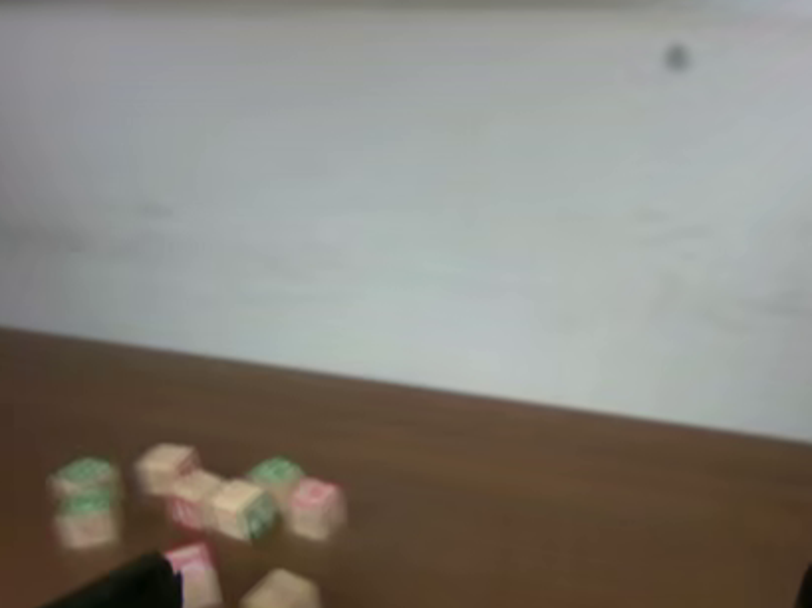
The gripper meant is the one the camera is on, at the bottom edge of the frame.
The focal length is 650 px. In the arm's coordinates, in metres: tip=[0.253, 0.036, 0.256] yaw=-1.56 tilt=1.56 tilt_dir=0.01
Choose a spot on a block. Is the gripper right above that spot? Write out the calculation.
Block: at (280, 605)
Where the gripper would land: below the image
Offset right in the image ≈ -0.121 m
Offset up in the image ≈ 0.219 m
Image right, in the arm's axes = (cos(yaw), sin(yaw)) = (cos(-1.56), sin(-1.56)) = (0.011, -1.000)
Image up, in the arm's axes = (-sin(yaw), cos(yaw)) = (1.000, 0.011)
Move = offset right · image right + offset up · image up = -0.121 · (0.011, -1.000) + 0.219 · (1.000, 0.011) = (0.218, 0.123) m
Target = tip + move = (0.253, 0.036) + (0.218, 0.123) = (0.471, 0.159) m
Distance to move = √(0.218² + 0.123²) = 0.250 m
Lined up (within 0.02 m)? 0.250 ≥ 0.02, so no
